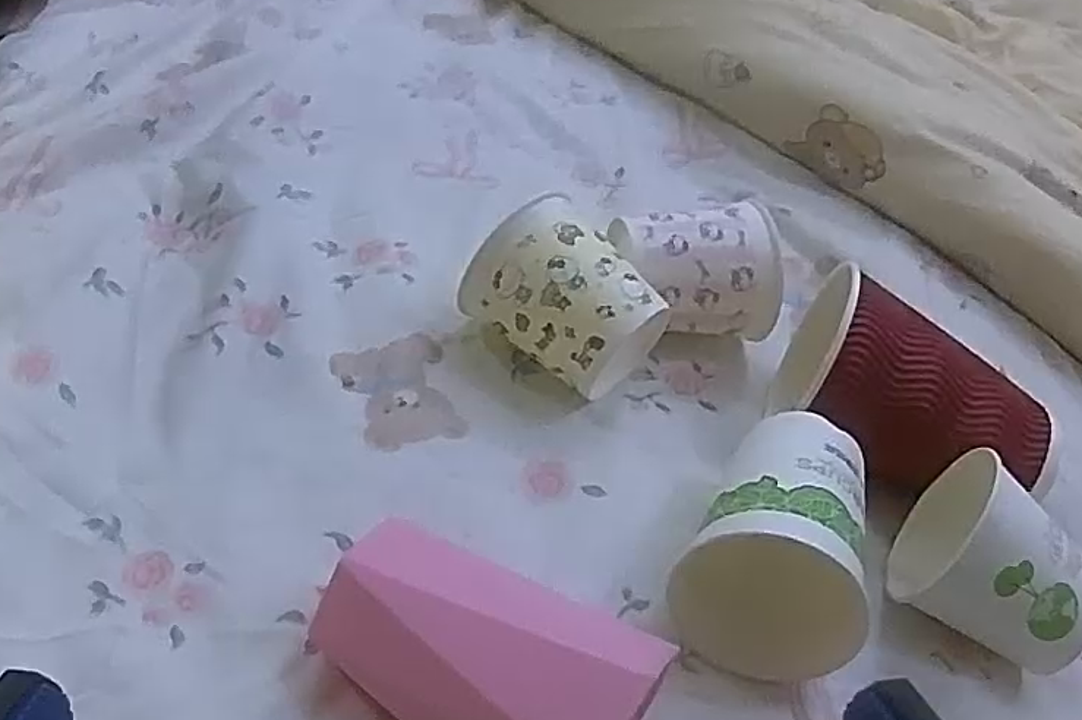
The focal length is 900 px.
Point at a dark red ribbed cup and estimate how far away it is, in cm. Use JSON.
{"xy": [918, 381], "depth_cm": 34.0}
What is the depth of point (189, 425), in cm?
33.9
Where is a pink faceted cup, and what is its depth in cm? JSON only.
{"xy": [494, 695], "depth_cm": 23.1}
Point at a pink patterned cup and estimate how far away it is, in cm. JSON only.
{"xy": [706, 271], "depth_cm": 39.3}
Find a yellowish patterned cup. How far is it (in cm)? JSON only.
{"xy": [560, 300], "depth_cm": 35.8}
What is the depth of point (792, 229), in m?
0.502
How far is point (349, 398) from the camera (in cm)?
36.3
